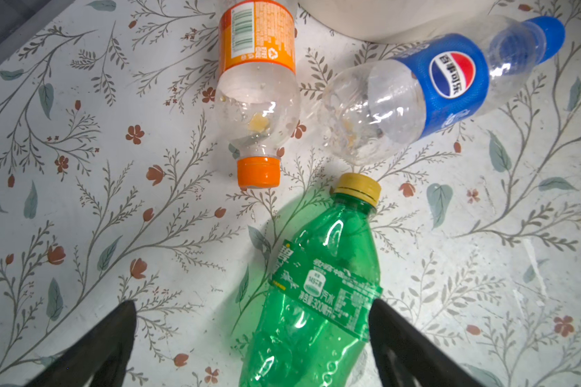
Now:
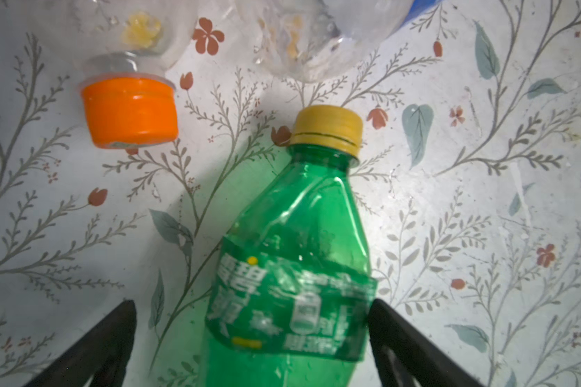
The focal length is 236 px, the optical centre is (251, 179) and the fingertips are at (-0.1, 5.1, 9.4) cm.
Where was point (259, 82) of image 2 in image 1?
[325, 157]
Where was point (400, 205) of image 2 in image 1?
[422, 255]
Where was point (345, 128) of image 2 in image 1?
[368, 188]
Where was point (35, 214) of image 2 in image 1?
[185, 216]
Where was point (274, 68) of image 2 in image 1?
[336, 151]
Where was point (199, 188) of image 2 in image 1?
[279, 217]
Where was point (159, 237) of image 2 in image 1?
[250, 243]
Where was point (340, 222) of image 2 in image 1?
[359, 244]
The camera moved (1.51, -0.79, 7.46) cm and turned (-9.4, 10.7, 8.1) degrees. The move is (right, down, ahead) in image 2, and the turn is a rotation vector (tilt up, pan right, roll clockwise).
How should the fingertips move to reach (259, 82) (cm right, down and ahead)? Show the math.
Match in image 1: (325, 157)
Lens distortion: small, but non-square pixels can throw off triangulation
Depth by eye ≈ 12.4 cm
Right of the camera ≈ 0.5 cm
Down from the camera ≈ -4.8 cm
From the fingertips = (right, down, depth) - fingertips = (0.5, -4.8, 12.4) - (-0.1, 5.1, 9.4) = (0.6, -9.9, 3.0) cm
Would the fingertips close on that exact spot? no
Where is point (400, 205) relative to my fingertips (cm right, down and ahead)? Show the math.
Match in image 1: (422, 255)
Lens distortion: small
With the camera's turn undone = (422, 255) rotated by (9.4, -10.7, -8.1) degrees = (364, 190)
Shift in x = 364 - 400 = -36 px
Pixels from centre = 364 - 251 = 113 px
Depth = (focal length · move right - pixels from centre · move ahead) / shift = (236 · 1.51 - 113 · 7.46) / (-36) = (356.36 - 842.98) / (-36) = -486.62 / (-36) = 13.5 cm
Right of the camera = (x - centre x) · depth / focal length = (400 - 251) · 13.5 / 236 = 8.5 cm
Down from the camera = (y - centre y) · depth / focal length = (205 - 179) · 13.5 / 236 = 1.5 cm
From the fingertips = (right, down, depth) - fingertips = (8.5, 1.5, 13.5) - (-0.1, 5.1, 9.4) = (8.6, -3.6, 4.1) cm
Would the fingertips close on that exact spot? no
